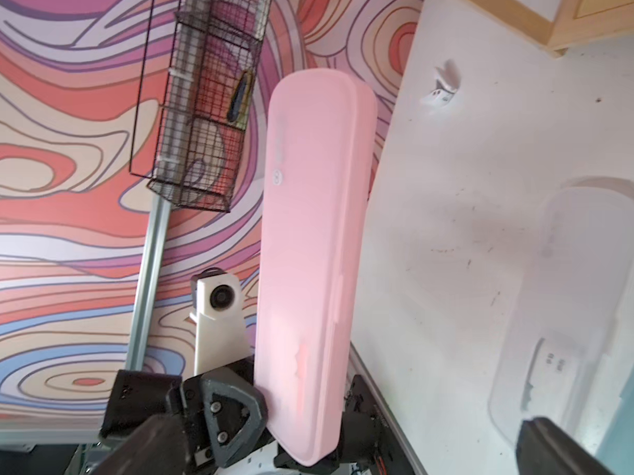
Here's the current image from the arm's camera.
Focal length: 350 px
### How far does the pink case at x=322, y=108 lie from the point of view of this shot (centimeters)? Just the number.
18.3

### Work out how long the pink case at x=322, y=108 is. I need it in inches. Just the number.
8.5

